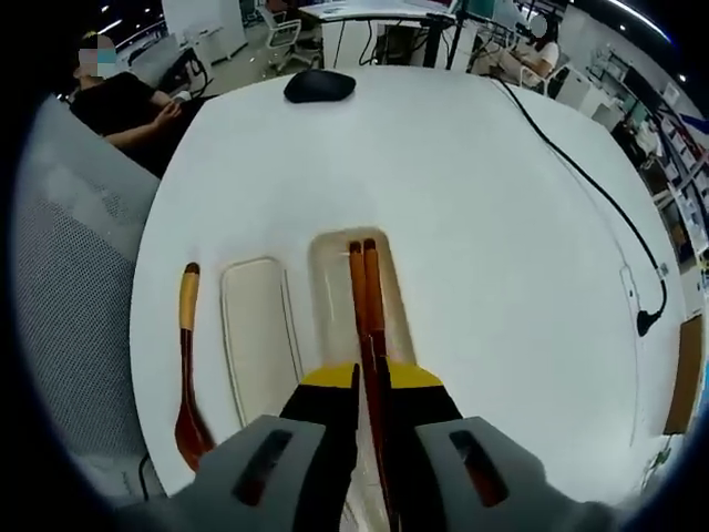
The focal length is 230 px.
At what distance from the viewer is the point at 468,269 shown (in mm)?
165

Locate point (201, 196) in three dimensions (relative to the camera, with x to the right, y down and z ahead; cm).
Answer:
(-16.9, -6.4, 19.0)

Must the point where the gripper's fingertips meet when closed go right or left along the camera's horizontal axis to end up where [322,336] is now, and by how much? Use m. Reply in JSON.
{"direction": "left", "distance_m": 0.039}

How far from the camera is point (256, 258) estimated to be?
16.4 centimetres

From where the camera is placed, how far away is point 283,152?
0.212m

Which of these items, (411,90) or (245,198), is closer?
(245,198)

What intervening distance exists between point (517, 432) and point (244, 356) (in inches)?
8.28

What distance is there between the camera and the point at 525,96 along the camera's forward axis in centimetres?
32.9

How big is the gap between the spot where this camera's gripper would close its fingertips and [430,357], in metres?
0.034

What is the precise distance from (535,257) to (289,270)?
0.207 metres

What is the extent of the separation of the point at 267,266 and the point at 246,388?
0.090 meters

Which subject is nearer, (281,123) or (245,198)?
(245,198)

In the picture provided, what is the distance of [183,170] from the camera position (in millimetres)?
208

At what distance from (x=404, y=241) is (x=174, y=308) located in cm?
19.9

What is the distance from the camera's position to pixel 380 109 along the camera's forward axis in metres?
0.247

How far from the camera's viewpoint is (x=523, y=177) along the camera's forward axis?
0.211 metres

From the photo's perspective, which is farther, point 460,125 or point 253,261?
point 460,125

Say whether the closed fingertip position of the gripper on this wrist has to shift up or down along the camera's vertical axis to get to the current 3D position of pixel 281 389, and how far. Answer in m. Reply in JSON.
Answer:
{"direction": "down", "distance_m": 0.029}

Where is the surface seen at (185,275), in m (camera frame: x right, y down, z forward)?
(-0.148, 0.014, 0.150)

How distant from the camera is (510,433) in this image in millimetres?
113

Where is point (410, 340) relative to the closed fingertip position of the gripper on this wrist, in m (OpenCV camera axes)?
(0.016, -0.004, 0.012)

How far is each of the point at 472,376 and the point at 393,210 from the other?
139 millimetres

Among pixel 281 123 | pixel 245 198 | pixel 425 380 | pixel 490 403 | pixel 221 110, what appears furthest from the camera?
pixel 221 110

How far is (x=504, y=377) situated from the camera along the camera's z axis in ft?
0.433

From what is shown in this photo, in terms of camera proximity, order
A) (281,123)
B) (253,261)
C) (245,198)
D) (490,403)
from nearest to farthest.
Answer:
(490,403) < (253,261) < (245,198) < (281,123)

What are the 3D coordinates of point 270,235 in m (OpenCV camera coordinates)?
(-0.075, -0.018, 0.173)

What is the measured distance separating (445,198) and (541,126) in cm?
30.7
